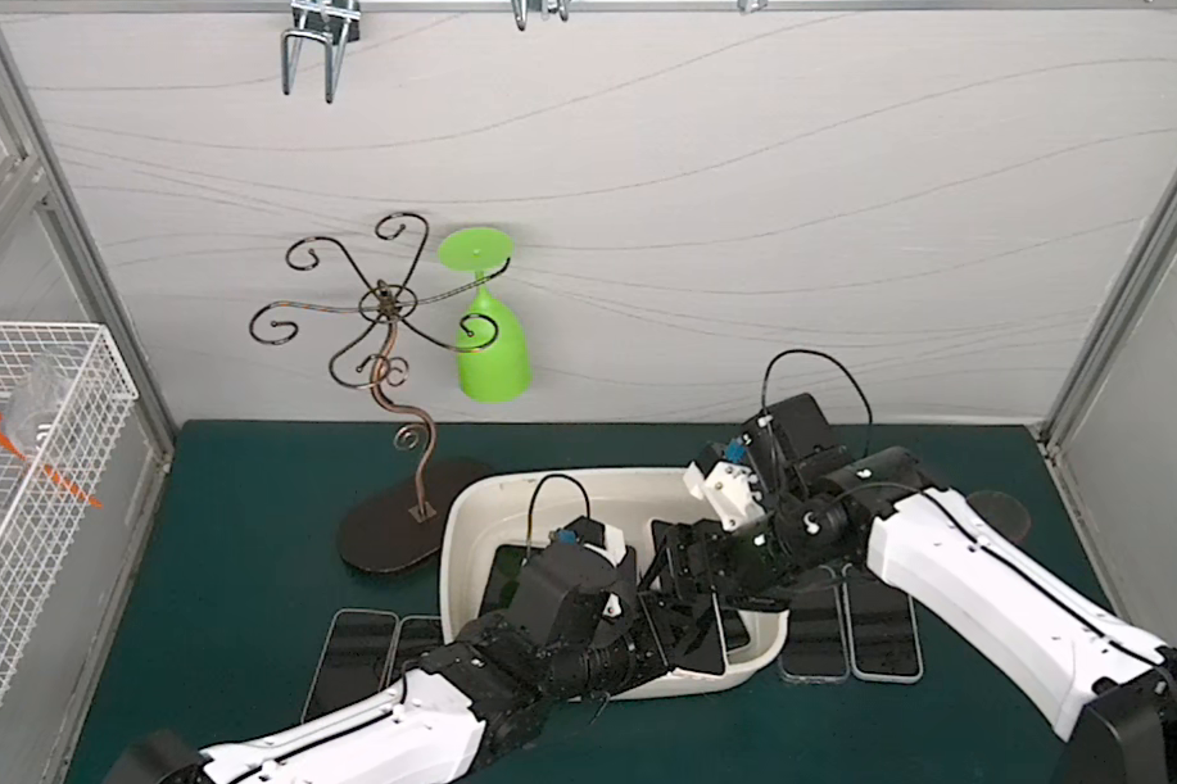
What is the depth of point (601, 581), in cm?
66.3
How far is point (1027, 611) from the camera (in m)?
0.547
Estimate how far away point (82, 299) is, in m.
1.068
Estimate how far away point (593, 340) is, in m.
1.145
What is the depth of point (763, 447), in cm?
72.6
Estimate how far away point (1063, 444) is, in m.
1.260
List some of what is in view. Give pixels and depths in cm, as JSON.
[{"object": "phone in white case", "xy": [820, 655], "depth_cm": 101.3}, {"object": "black wire cup stand", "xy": [395, 300], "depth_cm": 91.7}, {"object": "green plastic goblet", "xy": [494, 357], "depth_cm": 101.2}, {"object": "metal double hook", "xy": [318, 7], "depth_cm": 79.9}]
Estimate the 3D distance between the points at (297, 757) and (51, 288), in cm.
75.9
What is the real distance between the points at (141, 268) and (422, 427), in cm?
36.6
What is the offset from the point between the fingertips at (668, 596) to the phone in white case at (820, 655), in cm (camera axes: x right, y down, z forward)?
17.8, 7.5, 14.0
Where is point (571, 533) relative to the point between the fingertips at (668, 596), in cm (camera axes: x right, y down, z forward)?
-8.9, -6.0, -7.7
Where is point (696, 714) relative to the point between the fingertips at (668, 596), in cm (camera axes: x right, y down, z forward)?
4.0, 13.3, 11.3
